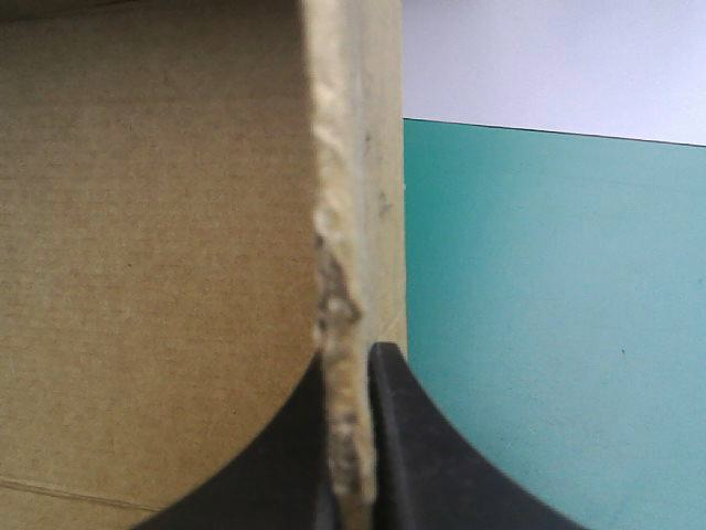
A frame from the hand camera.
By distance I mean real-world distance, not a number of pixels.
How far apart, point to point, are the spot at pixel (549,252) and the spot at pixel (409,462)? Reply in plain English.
The estimated distance from the spot at pixel (409,462) to the spot at pixel (549,252) is 18.0 inches.
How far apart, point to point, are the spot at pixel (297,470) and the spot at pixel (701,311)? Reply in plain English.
The estimated distance from the spot at pixel (701,311) to the spot at pixel (297,470) is 18.2 inches.
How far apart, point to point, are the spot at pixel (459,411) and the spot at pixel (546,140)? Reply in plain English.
The estimated distance from the spot at pixel (546,140) to the spot at pixel (459,411) is 11.5 inches.
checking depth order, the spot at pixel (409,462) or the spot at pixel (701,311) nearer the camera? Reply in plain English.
Between the spot at pixel (409,462) and the spot at pixel (701,311), the one that comes first in depth is the spot at pixel (409,462).
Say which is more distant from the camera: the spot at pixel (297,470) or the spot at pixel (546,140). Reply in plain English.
Measured from the camera, the farther of the spot at pixel (297,470) and the spot at pixel (546,140) is the spot at pixel (546,140).
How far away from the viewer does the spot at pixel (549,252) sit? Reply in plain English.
The spot at pixel (549,252) sits 19.6 inches from the camera.
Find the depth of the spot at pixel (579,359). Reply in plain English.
The spot at pixel (579,359) has a depth from the camera of 17.4 inches.
